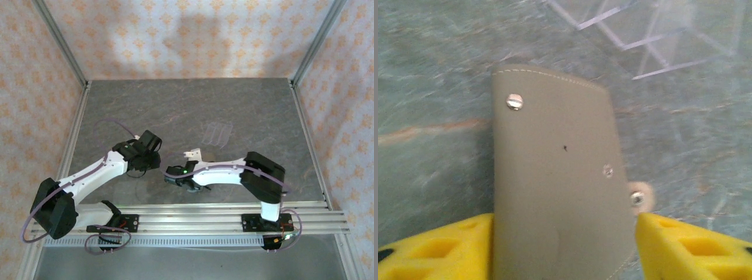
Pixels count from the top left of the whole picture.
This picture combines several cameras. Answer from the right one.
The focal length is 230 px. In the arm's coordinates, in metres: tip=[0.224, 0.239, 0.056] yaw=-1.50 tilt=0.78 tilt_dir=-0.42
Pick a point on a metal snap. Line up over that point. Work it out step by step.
Metal snap: pixel (514, 102)
Going straight down, the gripper lands at: (562, 221)
Gap right in the image ≈ -0.022 m
Gap up in the image ≈ 0.051 m
Image right, in the arm's axes = (cos(yaw), sin(yaw)) = (cos(-1.50), sin(-1.50)) = (0.071, -0.997)
Image up, in the arm's axes = (-sin(yaw), cos(yaw)) = (0.997, 0.071)
Move = gap right * image right + gap up * image up = -0.022 * (0.071, -0.997) + 0.051 * (0.997, 0.071) = (0.049, 0.026) m
Goal = tip + move = (0.224, 0.239) + (0.049, 0.026) = (0.273, 0.265) m
Length of the move = sqrt(0.049^2 + 0.026^2) = 0.055 m
Lined up before moving (within 0.02 m)? 0.055 >= 0.02, so no
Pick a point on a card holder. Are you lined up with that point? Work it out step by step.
Card holder: pixel (553, 163)
Going straight down, the gripper lands at: (562, 221)
Gap right in the image ≈ -0.003 m
Gap up in the image ≈ 0.025 m
Image right, in the arm's axes = (cos(yaw), sin(yaw)) = (cos(-1.50), sin(-1.50)) = (0.071, -0.997)
Image up, in the arm's axes = (-sin(yaw), cos(yaw)) = (0.997, 0.071)
Move = gap right * image right + gap up * image up = -0.003 * (0.071, -0.997) + 0.025 * (0.997, 0.071) = (0.025, 0.005) m
Goal = tip + move = (0.224, 0.239) + (0.025, 0.005) = (0.249, 0.244) m
Length of the move = sqrt(0.025^2 + 0.005^2) = 0.025 m
Lined up (within 0.02 m)? 0.025 >= 0.02, so no
